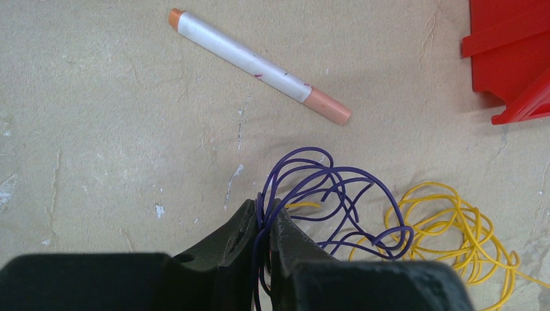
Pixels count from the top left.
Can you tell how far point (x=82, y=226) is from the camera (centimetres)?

about 16.3 cm

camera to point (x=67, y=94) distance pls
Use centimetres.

about 15.7 cm

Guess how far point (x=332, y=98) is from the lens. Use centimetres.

about 17.8 cm

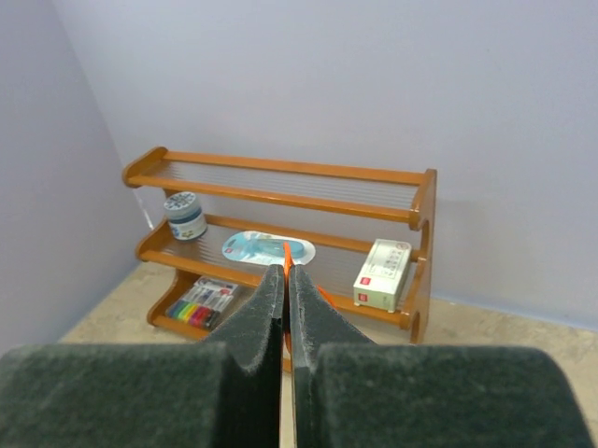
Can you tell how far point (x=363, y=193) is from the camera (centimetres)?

about 55.0 cm

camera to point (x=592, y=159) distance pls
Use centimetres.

about 51.1 cm

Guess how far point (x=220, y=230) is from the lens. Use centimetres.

about 76.1 cm

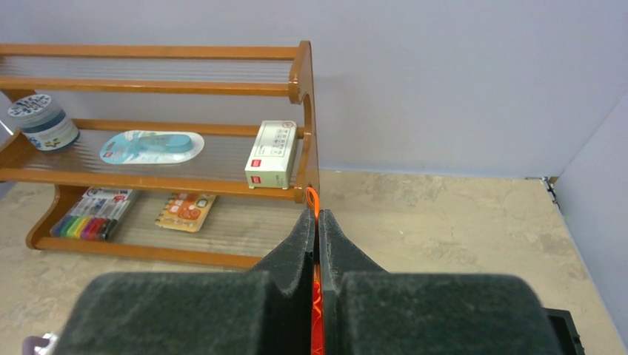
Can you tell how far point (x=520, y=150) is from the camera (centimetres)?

about 59.8 cm

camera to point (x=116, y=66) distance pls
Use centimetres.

about 42.9 cm

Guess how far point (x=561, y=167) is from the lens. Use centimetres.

about 62.0 cm

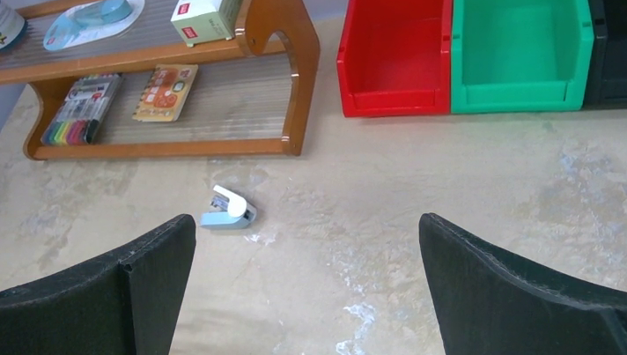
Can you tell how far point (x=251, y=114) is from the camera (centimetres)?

about 54.0 cm

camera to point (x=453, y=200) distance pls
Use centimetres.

about 40.0 cm

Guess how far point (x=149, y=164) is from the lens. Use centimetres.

about 56.9 cm

